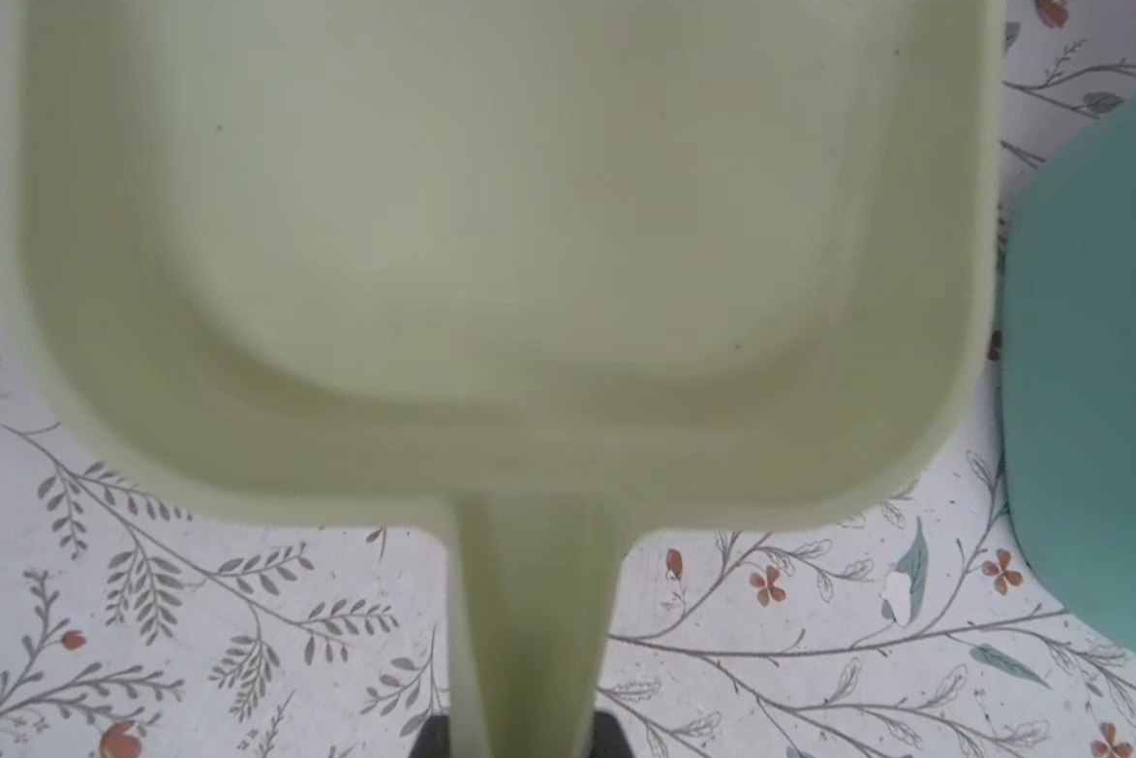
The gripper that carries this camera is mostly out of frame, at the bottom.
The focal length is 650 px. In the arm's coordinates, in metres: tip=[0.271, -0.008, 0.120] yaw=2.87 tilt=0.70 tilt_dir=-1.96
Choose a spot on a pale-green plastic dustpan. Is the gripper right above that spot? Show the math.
Pale-green plastic dustpan: pixel (499, 153)
Spot straight below the gripper: (512, 757)
Gap right in the picture ≈ -0.002 m
Gap up in the picture ≈ 0.088 m
Picture right, in the arm's axes = (cos(yaw), sin(yaw)) = (cos(2.87), sin(2.87)) = (-0.963, 0.268)
Picture up, in the arm's axes = (-sin(yaw), cos(yaw)) = (-0.268, -0.963)
Move = gap right × picture right + gap up × picture up = -0.002 × (-0.963, 0.268) + 0.088 × (-0.268, -0.963) = (-0.022, -0.085) m
New position = tip + move = (0.271, -0.008) + (-0.022, -0.085) = (0.249, -0.093) m
Length of the move = √((-0.022)² + (-0.085)²) = 0.088 m
Lined up (within 0.02 m)? 0.088 ≥ 0.02, so no
